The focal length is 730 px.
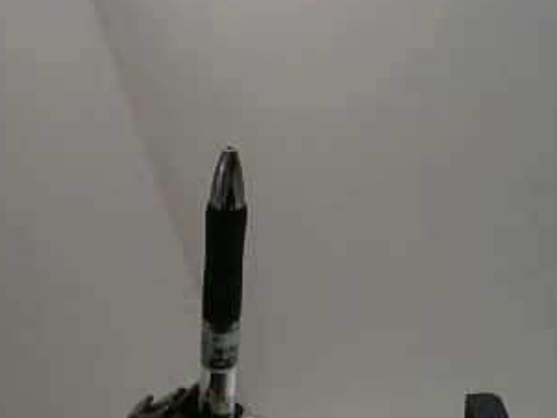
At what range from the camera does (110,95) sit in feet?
2.923

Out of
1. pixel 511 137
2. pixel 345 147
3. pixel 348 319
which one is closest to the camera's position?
pixel 511 137

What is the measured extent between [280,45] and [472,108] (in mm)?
224

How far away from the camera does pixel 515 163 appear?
1.899ft

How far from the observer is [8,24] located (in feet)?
2.658

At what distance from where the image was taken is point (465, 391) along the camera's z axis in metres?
0.716

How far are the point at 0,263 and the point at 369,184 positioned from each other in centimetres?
41.1

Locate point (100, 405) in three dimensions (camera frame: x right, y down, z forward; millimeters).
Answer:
(-211, 236, 874)

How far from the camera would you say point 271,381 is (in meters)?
0.999

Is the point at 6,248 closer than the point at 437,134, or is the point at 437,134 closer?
the point at 437,134

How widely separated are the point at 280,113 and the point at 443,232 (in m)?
0.219

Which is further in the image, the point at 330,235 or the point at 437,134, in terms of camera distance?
the point at 330,235

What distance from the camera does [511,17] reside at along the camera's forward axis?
533 mm

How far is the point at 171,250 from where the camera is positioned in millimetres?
959

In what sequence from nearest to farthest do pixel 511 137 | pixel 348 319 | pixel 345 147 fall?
pixel 511 137, pixel 345 147, pixel 348 319

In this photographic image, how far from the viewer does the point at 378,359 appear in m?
0.802

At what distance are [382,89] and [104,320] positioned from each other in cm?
45.8

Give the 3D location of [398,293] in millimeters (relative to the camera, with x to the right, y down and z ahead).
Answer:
(123, 86, 740)

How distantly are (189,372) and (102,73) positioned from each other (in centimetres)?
40.7

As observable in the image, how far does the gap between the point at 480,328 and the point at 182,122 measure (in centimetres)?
45.3

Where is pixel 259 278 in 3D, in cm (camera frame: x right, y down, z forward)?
(-2.3, 8.8, 92.2)

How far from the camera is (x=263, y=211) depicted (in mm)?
862
